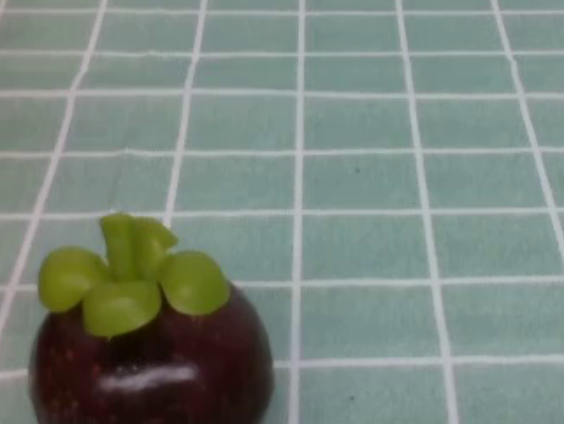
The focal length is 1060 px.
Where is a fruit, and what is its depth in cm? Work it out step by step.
Position in the image: (151, 379)
Edges: (36, 343), (271, 366)
Size in pixels = sqrt((271 - 36)**2 + (366 - 343)**2) = 236 px
Real size ~ 6.4 cm
Depth = focal length * real size / size in pixels = 1060 * 6.4 / 236 = 28.7 cm
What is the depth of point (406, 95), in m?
0.472
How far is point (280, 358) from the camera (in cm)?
35.1
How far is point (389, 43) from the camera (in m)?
0.506
